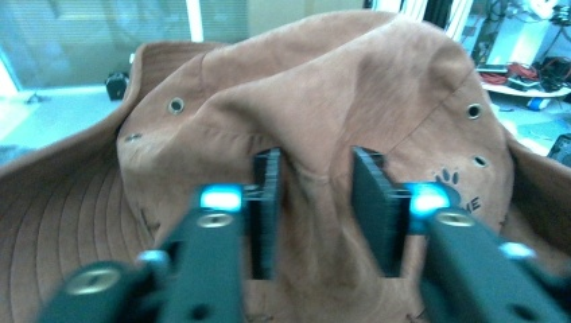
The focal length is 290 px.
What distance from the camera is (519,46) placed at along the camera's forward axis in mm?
2482

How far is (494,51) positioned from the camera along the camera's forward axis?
2597 mm

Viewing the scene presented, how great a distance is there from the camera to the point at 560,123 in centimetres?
226.2

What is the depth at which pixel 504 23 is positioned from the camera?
2.463 metres

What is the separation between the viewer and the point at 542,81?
2443 millimetres

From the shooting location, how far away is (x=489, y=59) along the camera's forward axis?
2.649m

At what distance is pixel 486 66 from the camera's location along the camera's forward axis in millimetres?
2642

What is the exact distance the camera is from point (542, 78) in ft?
8.016

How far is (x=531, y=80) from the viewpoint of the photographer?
2.426 meters
